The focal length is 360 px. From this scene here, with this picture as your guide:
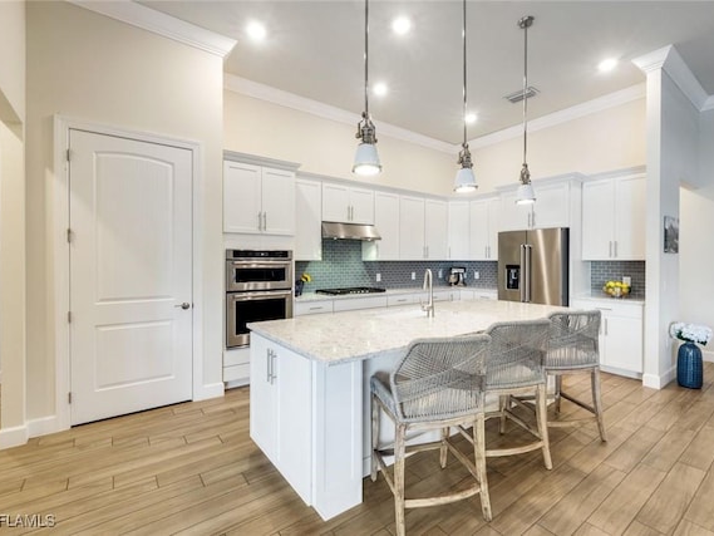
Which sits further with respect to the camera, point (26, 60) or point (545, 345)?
point (26, 60)

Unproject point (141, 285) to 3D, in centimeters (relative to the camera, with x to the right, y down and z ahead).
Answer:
(-188, 15, 320)

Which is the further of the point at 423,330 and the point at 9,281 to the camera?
the point at 9,281

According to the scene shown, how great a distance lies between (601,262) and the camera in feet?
15.4

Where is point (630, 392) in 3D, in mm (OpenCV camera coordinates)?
(2813, 1276, 3563)

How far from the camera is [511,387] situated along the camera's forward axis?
217 cm

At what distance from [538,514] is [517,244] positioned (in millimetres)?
3669

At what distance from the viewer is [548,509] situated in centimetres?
190

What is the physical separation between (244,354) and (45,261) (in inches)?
71.1

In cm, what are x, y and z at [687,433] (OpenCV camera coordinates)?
(257, 129, 269)

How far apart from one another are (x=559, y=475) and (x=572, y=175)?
3629mm

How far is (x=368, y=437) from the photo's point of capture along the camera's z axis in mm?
2139

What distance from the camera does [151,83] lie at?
3.24 metres

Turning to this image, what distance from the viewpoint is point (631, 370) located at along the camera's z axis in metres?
3.94

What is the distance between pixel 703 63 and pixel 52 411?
6.95 m

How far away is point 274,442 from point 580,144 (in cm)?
529

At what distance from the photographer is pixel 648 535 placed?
170cm

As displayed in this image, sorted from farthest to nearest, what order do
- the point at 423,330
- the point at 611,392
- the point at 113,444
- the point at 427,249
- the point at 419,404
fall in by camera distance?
1. the point at 427,249
2. the point at 611,392
3. the point at 113,444
4. the point at 423,330
5. the point at 419,404

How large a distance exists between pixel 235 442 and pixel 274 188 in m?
2.57

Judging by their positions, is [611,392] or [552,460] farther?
[611,392]

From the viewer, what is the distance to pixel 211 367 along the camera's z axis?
3.54m

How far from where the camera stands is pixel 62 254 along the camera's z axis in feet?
9.46

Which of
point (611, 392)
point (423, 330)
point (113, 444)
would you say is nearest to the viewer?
point (423, 330)
